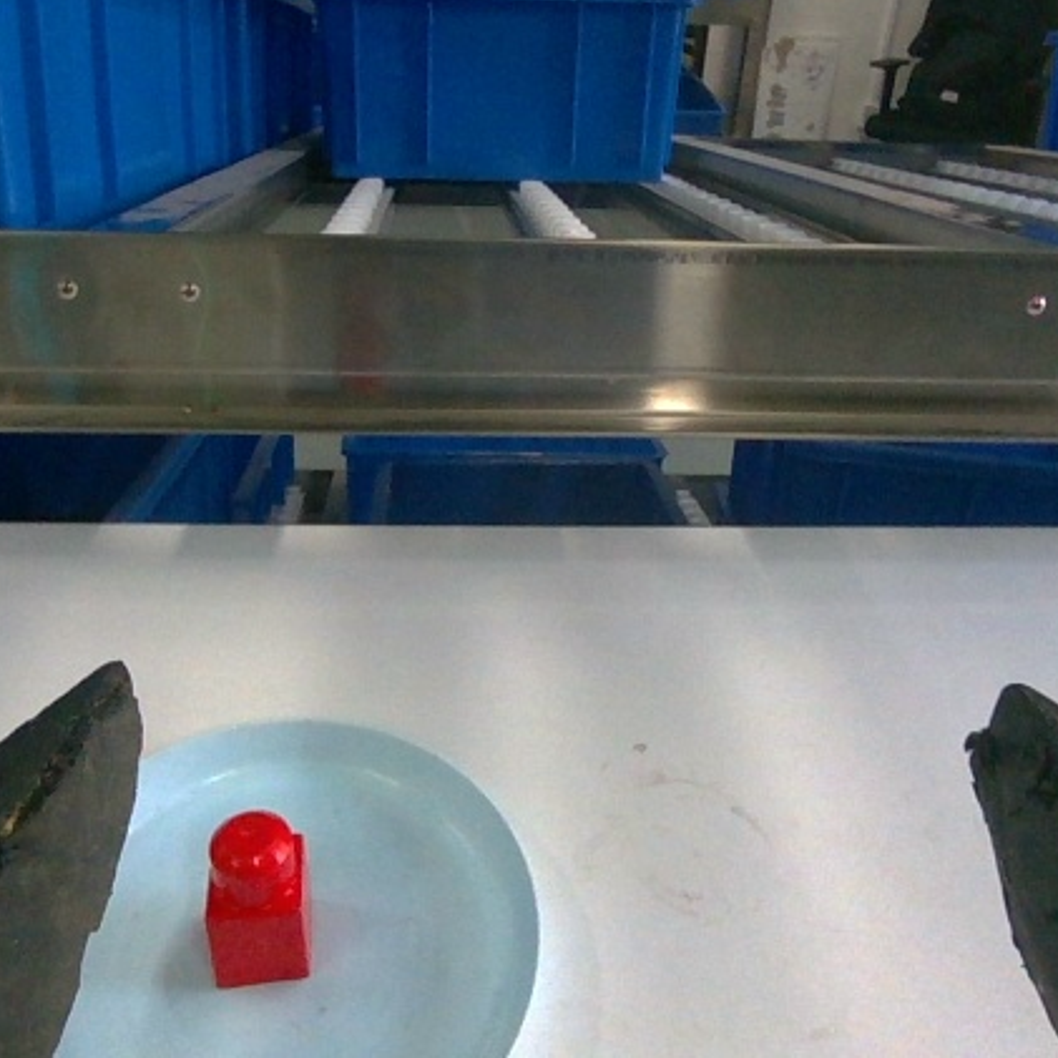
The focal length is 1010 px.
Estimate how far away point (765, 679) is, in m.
0.481
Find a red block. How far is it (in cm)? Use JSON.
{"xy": [257, 898], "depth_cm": 31.2}
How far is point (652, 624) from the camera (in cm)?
51.5
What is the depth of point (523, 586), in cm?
53.9
